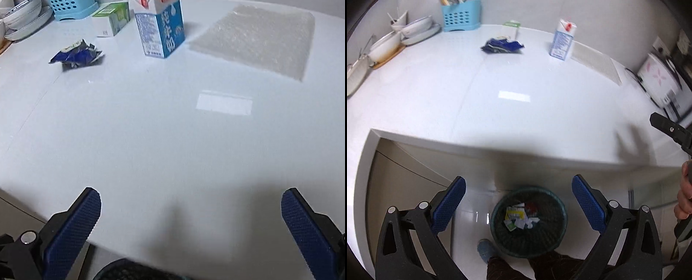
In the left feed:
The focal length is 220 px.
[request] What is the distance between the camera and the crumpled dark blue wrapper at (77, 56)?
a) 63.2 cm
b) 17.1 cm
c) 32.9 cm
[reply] c
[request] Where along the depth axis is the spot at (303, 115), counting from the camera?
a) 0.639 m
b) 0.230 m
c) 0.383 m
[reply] b
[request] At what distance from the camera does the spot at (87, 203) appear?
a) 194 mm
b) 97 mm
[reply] b
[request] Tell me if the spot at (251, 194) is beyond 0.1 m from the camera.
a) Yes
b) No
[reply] a
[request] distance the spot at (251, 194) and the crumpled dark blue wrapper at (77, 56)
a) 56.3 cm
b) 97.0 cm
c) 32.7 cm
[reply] c
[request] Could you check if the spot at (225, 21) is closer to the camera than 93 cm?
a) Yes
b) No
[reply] a
